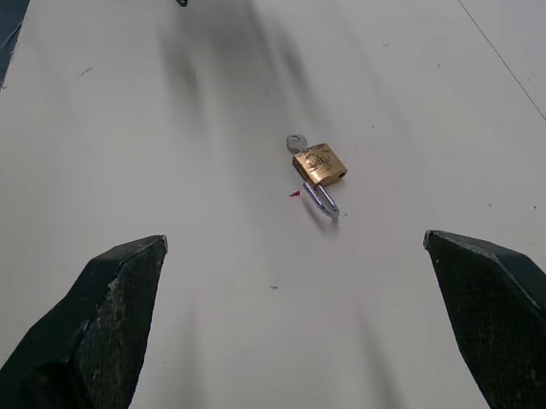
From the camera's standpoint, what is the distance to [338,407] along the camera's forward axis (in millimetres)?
164

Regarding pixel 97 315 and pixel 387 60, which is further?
pixel 387 60

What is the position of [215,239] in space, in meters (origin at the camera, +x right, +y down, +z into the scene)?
(-0.029, 0.018, 0.194)

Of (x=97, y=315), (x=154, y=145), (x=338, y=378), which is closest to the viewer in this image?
(x=97, y=315)

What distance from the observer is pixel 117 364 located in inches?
2.71

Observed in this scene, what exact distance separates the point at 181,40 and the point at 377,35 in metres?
0.157

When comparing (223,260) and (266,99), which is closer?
(223,260)

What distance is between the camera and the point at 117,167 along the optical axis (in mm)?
206

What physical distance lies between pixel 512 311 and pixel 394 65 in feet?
0.867

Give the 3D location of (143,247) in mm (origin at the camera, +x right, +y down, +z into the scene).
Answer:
(-30, 10, 86)

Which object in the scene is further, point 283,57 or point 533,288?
point 283,57

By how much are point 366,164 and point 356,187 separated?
0.068 feet

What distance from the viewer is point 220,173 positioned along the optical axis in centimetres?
21.6

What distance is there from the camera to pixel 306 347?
175 mm

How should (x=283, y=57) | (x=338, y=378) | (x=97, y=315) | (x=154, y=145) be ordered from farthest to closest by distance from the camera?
(x=283, y=57)
(x=154, y=145)
(x=338, y=378)
(x=97, y=315)

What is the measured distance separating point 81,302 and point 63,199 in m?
0.149

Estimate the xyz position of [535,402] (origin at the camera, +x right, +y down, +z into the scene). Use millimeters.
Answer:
(45, 34, 65)

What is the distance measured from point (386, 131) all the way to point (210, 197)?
0.431ft

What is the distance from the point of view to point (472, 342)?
0.082 metres

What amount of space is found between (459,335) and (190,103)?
0.204 metres

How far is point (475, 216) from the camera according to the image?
0.235m

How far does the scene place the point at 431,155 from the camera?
0.255m

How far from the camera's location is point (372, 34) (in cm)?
31.0
